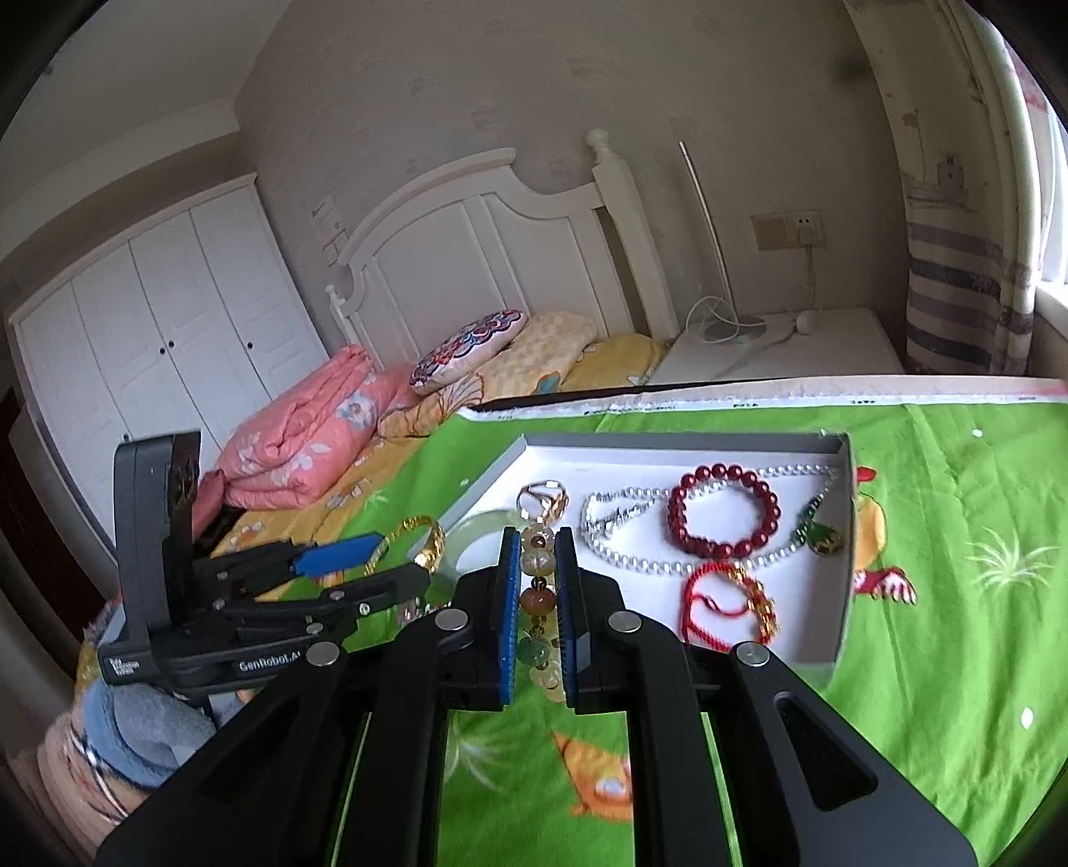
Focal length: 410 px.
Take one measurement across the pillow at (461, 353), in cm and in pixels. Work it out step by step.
Actual span ~ 37.1 cm
Opposite edges: (412, 388), (521, 311)
Span in the image = sqrt((521 - 412)**2 + (388 - 311)**2) = 133 px
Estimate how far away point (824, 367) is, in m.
0.590
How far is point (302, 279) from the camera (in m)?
1.886
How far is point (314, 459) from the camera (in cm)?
100.3
